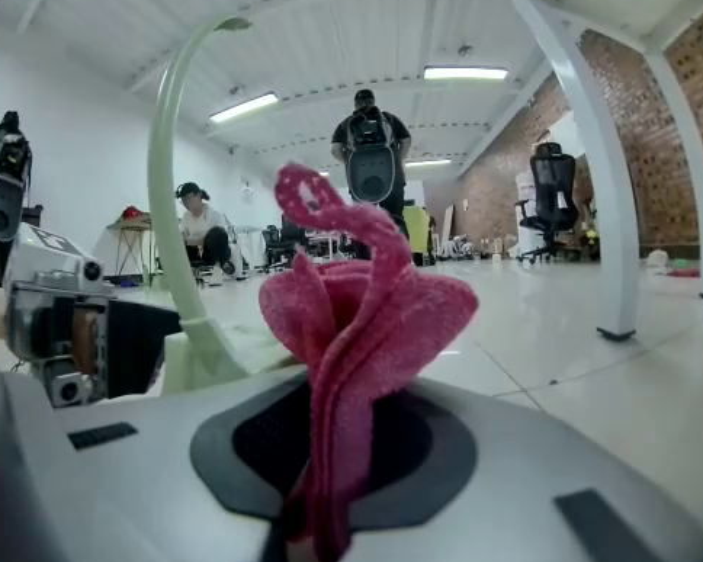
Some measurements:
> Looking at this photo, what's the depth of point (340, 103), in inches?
Maybe 123.4 inches.
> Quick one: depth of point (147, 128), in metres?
Depth: 2.006 metres.
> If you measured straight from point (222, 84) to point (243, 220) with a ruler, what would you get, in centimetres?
That's roughly 284.0 centimetres.
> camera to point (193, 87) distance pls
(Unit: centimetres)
Approximately 208.0 centimetres.
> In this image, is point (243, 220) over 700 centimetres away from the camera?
no
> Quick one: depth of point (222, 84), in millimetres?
Point (222, 84) sits about 2216 millimetres away.
